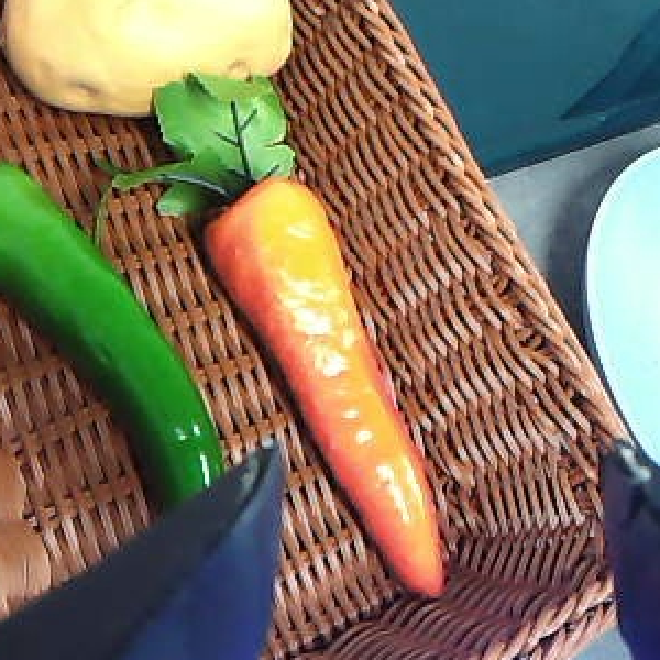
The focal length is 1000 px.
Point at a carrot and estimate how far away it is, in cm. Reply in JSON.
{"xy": [322, 372], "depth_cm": 30.7}
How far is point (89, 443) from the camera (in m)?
0.295
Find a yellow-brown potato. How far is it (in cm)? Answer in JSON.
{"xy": [146, 9], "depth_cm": 30.3}
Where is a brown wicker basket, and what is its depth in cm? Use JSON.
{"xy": [474, 298], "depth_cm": 33.6}
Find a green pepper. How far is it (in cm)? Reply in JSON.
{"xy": [80, 306], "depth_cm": 28.2}
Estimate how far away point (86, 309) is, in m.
0.282
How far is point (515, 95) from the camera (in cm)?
45.1
